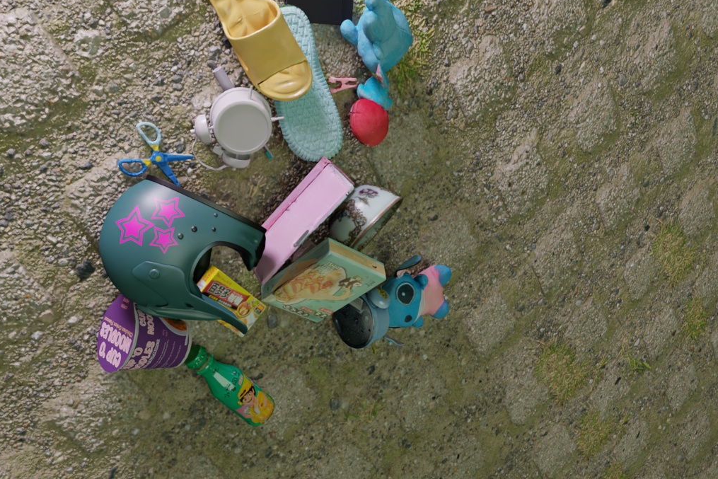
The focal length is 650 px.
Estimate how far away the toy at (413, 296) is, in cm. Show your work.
Opposite edges: (417, 255), (417, 328)
True size ≈ 15.2 cm
Size in the image = 328 - 255 = 73 px
Depth = focal length × true size / size in the image = 650 × 15.2 / 73 = 135.3 cm
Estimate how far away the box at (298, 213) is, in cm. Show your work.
Opposite edges: (343, 172), (254, 271)
True size ≈ 23.5 cm
Size in the image = √((343 - 254)² + (271 - 172)²) = 133 px
Depth = focal length × true size / size in the image = 650 × 23.5 / 133 = 114.8 cm
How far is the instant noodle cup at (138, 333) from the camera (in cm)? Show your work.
Opposite edges: (96, 338), (190, 337)
True size ≈ 15.9 cm
Size in the image = √((190 - 96)² + (338 - 337)²) = 94 px
Depth = focal length × true size / size in the image = 650 × 15.9 / 94 = 109.9 cm
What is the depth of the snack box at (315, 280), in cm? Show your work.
Opposite edges: (261, 299), (384, 266)
True size ≈ 23.7 cm
Size in the image = √((384 - 261)² + (299 - 266)²) = 127 px
Depth = focal length × true size / size in the image = 650 × 23.7 / 127 = 121.3 cm
